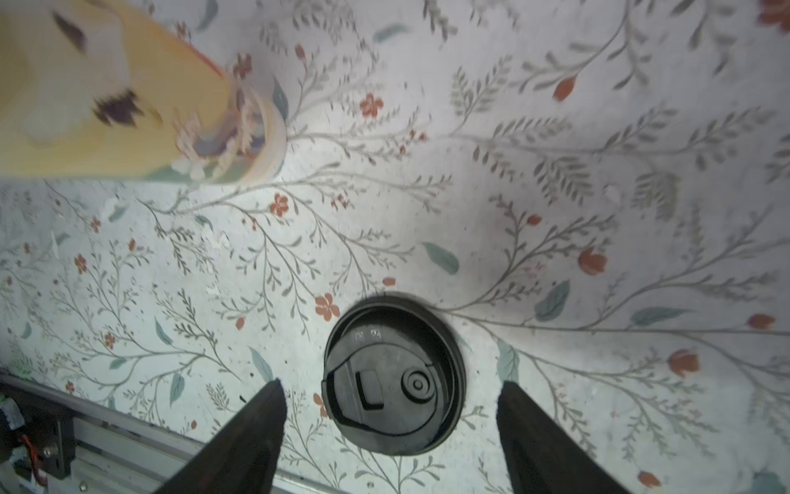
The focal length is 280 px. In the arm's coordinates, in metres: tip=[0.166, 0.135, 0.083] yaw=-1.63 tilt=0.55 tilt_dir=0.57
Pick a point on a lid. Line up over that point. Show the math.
Lid: pixel (393, 377)
Going straight down, the gripper lands at: (431, 336)
Offset right in the picture ≈ -0.021 m
Offset up in the picture ≈ -0.022 m
Picture right, in the arm's axes = (cos(yaw), sin(yaw)) = (cos(-1.63), sin(-1.63)) = (-0.059, -0.998)
Picture up, in the arm's axes = (-sin(yaw), cos(yaw)) = (0.998, -0.059)
Move = offset right × picture right + offset up × picture up = -0.021 × (-0.059, -0.998) + (-0.022) × (0.998, -0.059) = (-0.021, 0.022) m
New position = tip + move = (0.166, 0.135) + (-0.021, 0.022) = (0.145, 0.157) m
Length of the move = √((-0.021)² + 0.022²) = 0.030 m
Lined up before moving (within 0.02 m)? 0.030 ≥ 0.02, so no
